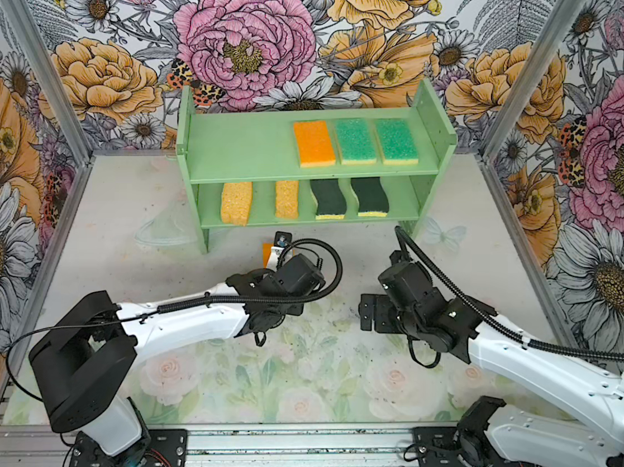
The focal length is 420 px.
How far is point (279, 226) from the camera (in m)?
0.931
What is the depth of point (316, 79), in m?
1.106
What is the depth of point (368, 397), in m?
0.814
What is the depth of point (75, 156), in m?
1.247
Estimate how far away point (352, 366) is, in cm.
85.2
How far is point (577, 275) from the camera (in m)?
0.933
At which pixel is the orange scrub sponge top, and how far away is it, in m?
(315, 149), 0.842 m
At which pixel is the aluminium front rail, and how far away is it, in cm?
(243, 451), 76.5 cm
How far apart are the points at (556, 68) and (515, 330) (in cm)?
75.2
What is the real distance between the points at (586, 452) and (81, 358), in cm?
59.9
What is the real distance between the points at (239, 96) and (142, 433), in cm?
80.7
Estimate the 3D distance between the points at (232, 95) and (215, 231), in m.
0.370
